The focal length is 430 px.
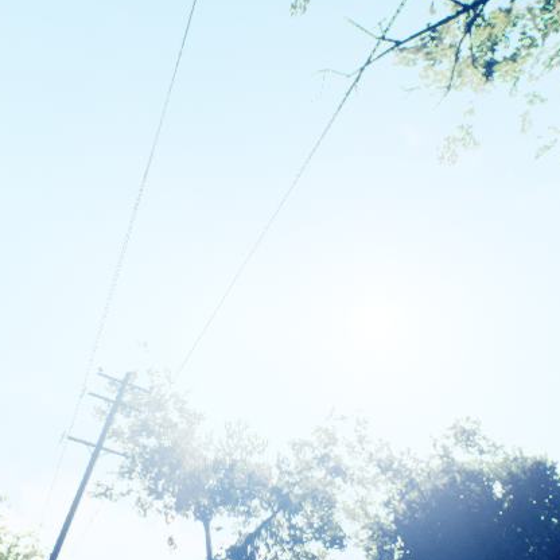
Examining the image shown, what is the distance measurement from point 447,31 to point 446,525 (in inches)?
1558

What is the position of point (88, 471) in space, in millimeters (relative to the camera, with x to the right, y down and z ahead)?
(-5980, 6013, 12221)

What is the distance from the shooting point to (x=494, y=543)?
35.4 meters

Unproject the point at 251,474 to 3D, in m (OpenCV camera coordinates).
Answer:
(-1.71, 10.95, 22.61)

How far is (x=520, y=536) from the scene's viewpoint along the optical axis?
34570 mm

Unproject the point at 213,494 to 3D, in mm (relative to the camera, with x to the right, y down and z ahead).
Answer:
(-4145, 13188, 24397)

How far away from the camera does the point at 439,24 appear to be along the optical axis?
11159 millimetres

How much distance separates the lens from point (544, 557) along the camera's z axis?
34.2 meters

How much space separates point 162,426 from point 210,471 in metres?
4.39

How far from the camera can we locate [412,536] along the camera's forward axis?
35871 mm

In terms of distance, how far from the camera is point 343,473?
893 inches

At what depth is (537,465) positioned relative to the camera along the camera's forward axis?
39057 millimetres

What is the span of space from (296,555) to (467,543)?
25522 millimetres

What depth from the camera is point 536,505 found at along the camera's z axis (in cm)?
3792

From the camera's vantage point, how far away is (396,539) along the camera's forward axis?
35036mm
